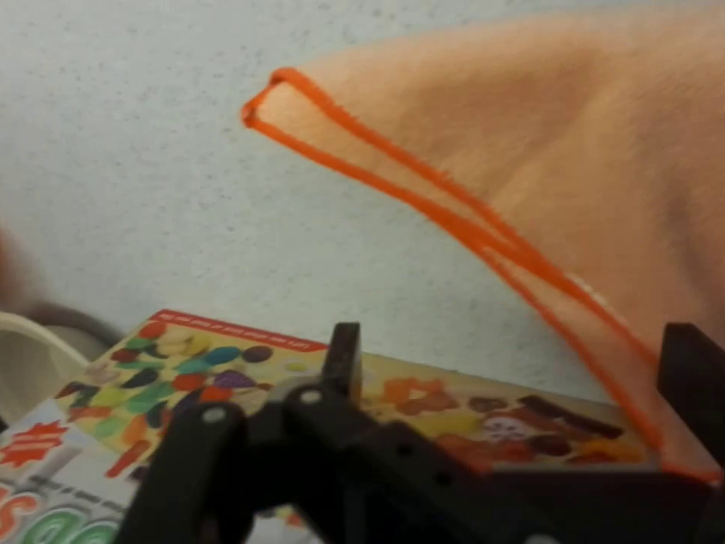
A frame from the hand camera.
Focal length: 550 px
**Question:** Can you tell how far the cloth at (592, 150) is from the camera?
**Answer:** 7.3 in

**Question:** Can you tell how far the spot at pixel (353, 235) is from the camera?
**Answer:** 10.5 in

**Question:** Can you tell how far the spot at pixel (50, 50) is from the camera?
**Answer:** 11.4 in

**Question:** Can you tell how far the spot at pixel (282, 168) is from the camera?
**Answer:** 10.4 in

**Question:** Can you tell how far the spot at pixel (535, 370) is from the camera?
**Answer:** 10.2 in

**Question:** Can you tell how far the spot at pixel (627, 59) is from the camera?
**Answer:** 6.7 in

